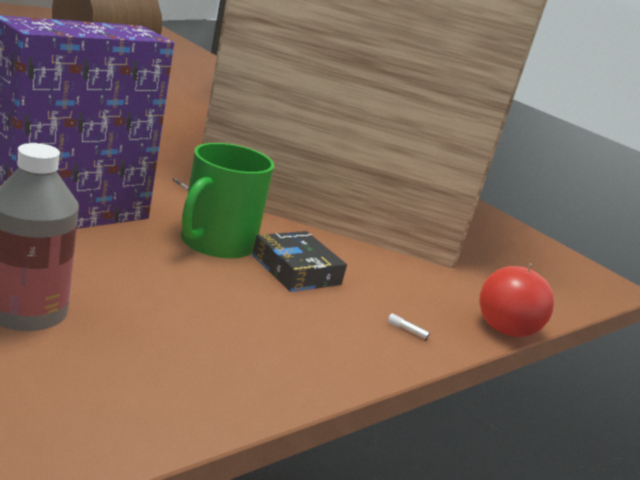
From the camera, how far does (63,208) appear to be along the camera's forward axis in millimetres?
577

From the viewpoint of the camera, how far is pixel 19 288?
58.4 cm

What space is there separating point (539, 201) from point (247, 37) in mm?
2723

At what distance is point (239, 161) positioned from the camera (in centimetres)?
84.1

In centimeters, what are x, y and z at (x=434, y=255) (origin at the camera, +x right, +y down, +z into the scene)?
(14.4, 1.9, 91.5)

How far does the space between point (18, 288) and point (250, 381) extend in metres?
0.202

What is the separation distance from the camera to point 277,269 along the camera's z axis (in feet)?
2.561

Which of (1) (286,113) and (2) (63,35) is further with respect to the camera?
(1) (286,113)

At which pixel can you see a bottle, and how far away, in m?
[36,242], 0.570 m

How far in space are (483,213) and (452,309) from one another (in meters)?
0.359

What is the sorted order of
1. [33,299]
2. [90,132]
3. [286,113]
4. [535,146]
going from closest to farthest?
[33,299], [90,132], [286,113], [535,146]

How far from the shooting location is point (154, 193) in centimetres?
91.6

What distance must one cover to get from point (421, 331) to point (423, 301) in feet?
0.285

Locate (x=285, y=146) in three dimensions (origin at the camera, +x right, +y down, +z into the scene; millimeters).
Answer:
(-43, -116, 903)

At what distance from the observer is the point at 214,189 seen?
0.767 meters

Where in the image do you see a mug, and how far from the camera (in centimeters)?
(225, 200), 77.1 centimeters

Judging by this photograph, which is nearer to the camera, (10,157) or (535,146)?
(10,157)

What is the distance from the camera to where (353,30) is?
2.739ft

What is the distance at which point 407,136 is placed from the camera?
2.844ft
